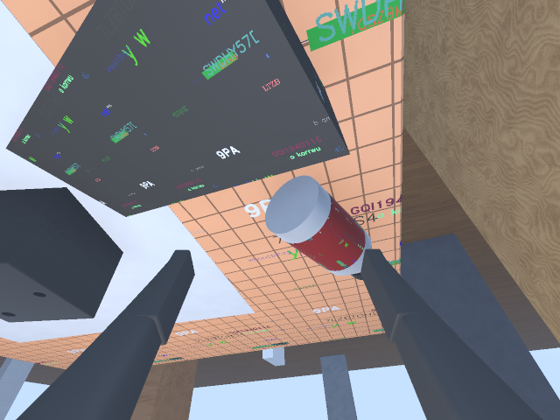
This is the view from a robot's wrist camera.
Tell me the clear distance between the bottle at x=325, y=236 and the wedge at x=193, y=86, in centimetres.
4.3
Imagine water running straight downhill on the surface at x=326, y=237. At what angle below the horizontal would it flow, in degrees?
26
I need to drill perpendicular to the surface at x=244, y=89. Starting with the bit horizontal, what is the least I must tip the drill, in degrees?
71
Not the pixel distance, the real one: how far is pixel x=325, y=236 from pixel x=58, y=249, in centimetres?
18.7
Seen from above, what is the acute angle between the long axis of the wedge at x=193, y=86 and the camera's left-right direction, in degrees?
34
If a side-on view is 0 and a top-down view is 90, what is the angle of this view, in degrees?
43
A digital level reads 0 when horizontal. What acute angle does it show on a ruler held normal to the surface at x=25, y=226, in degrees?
0
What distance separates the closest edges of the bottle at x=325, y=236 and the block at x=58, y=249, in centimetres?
14.6
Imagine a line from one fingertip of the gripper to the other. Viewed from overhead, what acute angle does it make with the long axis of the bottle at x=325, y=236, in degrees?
50
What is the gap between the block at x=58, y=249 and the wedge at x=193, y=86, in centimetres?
0.4
